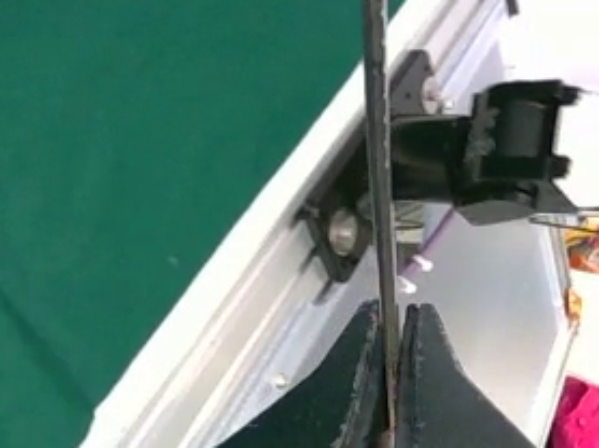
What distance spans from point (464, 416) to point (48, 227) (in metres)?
0.300

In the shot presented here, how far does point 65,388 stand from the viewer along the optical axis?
377 mm

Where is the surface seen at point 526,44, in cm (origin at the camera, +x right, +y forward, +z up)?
(23.0, 83.6, 18.3)

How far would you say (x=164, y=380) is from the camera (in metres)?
0.431

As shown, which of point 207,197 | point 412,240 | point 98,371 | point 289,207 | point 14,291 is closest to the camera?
point 14,291

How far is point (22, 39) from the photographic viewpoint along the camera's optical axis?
13.80 inches

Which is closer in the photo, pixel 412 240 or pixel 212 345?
pixel 212 345

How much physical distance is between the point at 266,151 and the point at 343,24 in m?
0.119

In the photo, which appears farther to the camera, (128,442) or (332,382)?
(128,442)

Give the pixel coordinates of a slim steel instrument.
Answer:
(371, 18)

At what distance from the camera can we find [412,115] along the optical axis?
630mm

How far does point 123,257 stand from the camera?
1.319ft

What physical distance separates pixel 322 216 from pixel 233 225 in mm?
79

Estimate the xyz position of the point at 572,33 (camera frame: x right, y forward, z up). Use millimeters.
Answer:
(267, 803, 188)

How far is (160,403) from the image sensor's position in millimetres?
430

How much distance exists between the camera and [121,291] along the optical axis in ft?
1.318

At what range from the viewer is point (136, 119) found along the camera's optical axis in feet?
1.324

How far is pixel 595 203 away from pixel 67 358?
30.6cm
